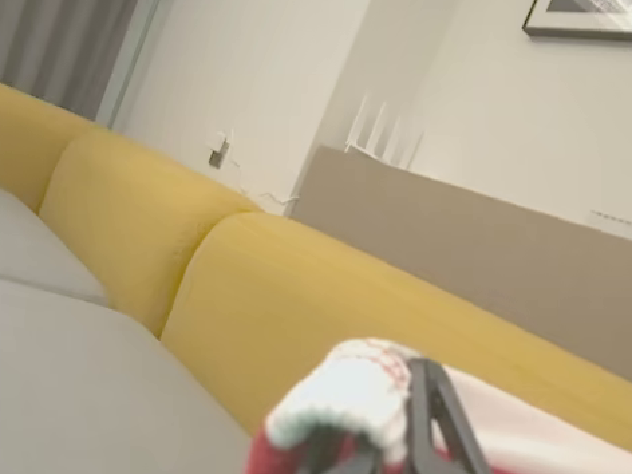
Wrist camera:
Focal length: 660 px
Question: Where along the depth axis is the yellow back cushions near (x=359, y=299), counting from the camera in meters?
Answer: Roughly 1.08 m from the viewpoint.

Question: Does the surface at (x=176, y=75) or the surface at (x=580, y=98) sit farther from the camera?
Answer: The surface at (x=176, y=75) is the more distant one.

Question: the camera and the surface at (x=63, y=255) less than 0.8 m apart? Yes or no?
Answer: No.

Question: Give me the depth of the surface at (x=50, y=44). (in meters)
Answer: The depth is 3.35 m.

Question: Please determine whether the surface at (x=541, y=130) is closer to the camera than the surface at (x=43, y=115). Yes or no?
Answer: Yes.

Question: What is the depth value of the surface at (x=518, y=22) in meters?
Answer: The depth is 1.82 m.

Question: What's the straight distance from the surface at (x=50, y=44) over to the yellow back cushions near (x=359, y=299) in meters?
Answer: Approximately 2.80 m.

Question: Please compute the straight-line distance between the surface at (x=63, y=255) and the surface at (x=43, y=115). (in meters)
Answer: Looks like 0.98 m.

